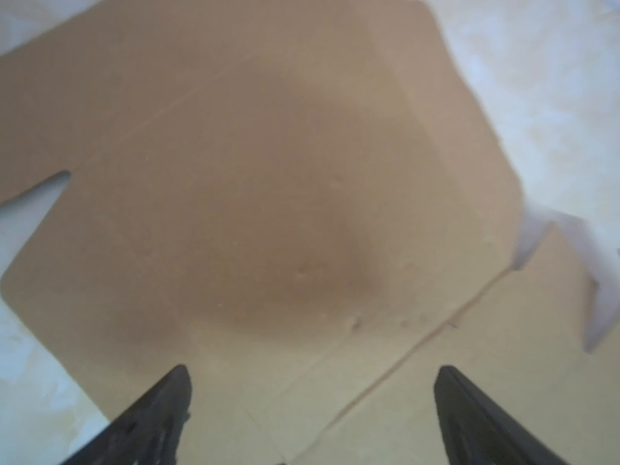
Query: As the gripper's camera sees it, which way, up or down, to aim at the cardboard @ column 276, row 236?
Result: Up
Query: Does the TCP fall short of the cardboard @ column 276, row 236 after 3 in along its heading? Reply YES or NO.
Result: NO
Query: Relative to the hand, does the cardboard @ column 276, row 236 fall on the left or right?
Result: Left
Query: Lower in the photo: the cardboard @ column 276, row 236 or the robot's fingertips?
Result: The robot's fingertips
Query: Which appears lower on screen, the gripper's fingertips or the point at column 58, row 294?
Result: The gripper's fingertips
